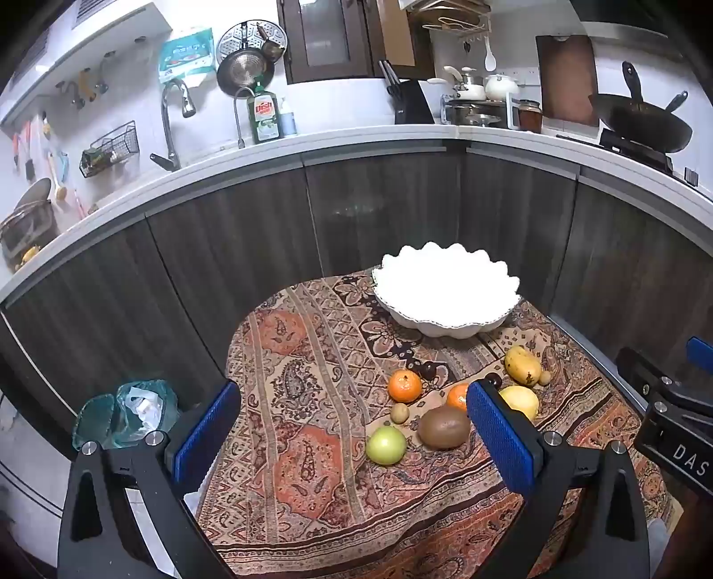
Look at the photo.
Of point (190, 245) and point (351, 416), the one with the larger depth is point (190, 245).
The distance between the lens and point (215, 229) is 56.6 centimeters.
When point (434, 311) and point (219, 289) are compared by distance to the camera, the closer is point (434, 311).
Point (242, 313) is at a depth of 70.9 centimeters.
Point (294, 336) appears at a camera distance of 49.5 centimeters.
